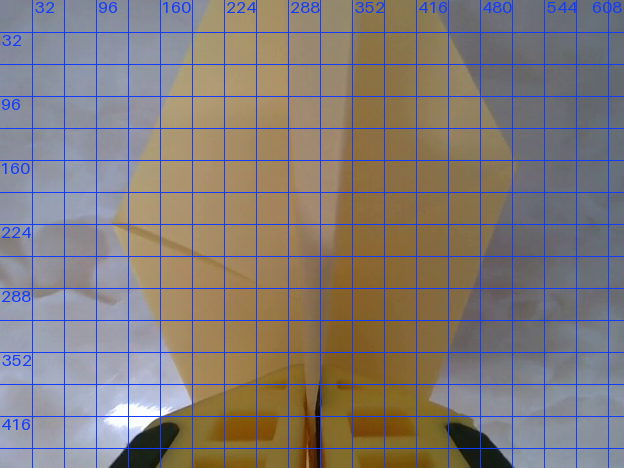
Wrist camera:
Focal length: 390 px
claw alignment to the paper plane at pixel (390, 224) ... 0.021 m right, then 0.031 m up
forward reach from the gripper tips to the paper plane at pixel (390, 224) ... 0.026 m
